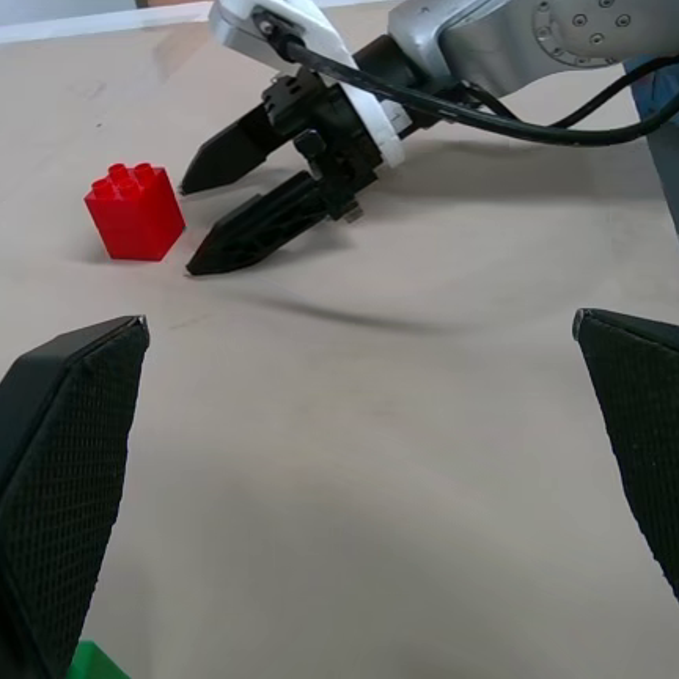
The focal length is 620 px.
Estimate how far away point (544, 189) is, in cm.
31.4
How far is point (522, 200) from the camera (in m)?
0.309
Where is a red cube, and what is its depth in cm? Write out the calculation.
Position in the image: (135, 211)
Opposite edges: (116, 165), (156, 259)
Size in the image = √((156 - 116)² + (259 - 165)²) = 102 px
True size ≈ 5.1 cm
Distance from the camera = focal length · true size / size in the image = 620 · 5.1 / 102 = 31.0 cm
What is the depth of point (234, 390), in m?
0.245
